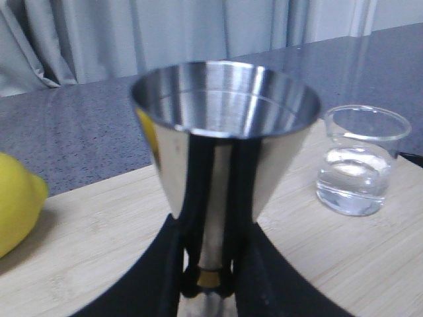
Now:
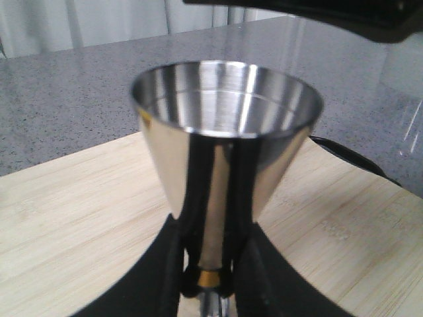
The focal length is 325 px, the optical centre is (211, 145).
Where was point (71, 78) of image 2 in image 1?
hidden
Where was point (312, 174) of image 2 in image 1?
[408, 194]
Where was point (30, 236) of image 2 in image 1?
[102, 249]
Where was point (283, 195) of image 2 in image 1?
[375, 216]
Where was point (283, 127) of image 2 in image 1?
moved
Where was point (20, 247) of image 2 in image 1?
[92, 261]
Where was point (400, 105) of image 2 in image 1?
out of view
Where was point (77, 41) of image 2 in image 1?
[142, 67]
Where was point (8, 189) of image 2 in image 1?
[80, 202]
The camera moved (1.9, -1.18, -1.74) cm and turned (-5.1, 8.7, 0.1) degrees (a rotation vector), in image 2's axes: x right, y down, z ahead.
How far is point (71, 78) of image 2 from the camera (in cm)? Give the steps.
Match in image 1: hidden, so can't triangulate
Depth ≈ 45.3 cm
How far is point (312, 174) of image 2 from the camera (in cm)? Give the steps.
Match in image 1: (408, 194)
Lens distortion: small
Corrected for the turn = (408, 194) rotated by (5.1, -8.7, -0.1) degrees = (344, 162)
Shift in x = 344 - 312 = 32 px
Pixels from centre = 344 - 211 = 133 px
Depth = (focal length · move right - pixels from centre · move ahead) / shift = (325 · 1.9 - 133 · (-1.74)) / 32 = (617.5 - (-231.42)) / 32 = 848.92 / 32 = 26.5 cm
